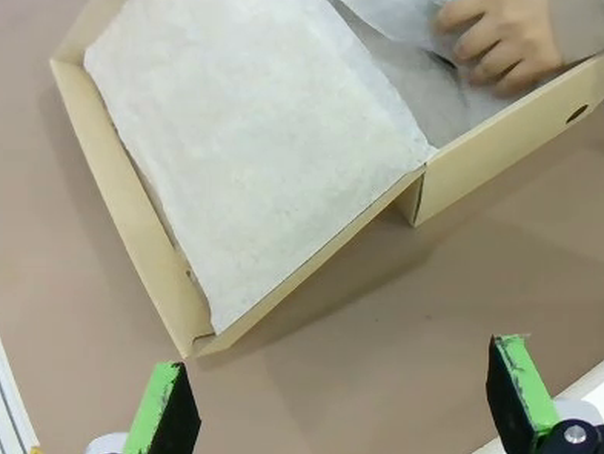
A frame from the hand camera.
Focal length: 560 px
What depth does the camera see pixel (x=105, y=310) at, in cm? 45.3 centimetres
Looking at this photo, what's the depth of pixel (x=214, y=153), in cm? 42.9 centimetres
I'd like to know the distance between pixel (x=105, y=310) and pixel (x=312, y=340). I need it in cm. 17.9 centimetres
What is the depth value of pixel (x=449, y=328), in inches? 16.2 inches
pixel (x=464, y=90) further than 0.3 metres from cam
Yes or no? Yes
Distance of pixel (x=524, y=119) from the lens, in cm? 36.1 centimetres
